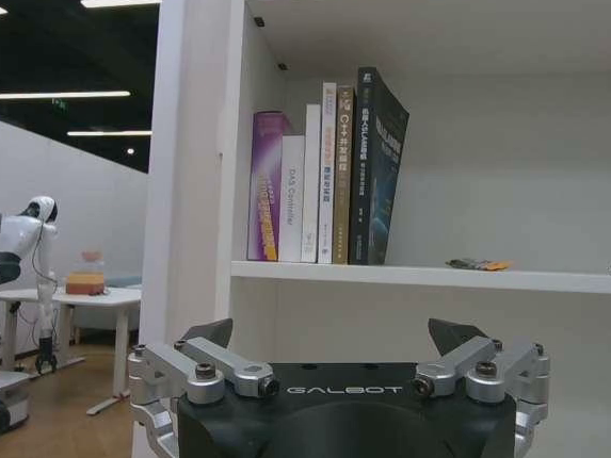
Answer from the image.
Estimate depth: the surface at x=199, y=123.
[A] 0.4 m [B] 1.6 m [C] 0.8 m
[C]
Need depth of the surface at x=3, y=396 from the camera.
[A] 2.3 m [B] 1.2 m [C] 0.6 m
[A]
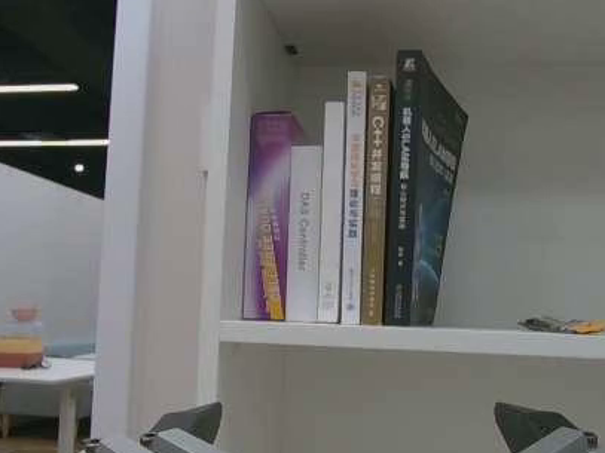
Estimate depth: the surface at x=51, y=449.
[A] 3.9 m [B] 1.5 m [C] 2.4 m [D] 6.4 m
[A]
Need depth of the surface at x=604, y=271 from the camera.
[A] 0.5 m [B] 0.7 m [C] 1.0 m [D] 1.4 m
[B]
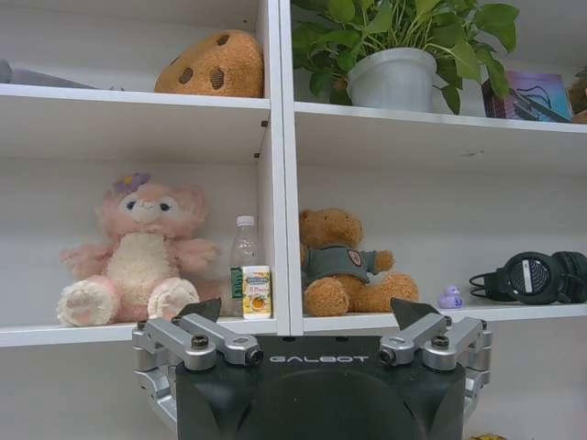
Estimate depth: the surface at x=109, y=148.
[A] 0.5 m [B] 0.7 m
[B]
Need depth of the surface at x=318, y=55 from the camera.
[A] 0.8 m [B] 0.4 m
[A]
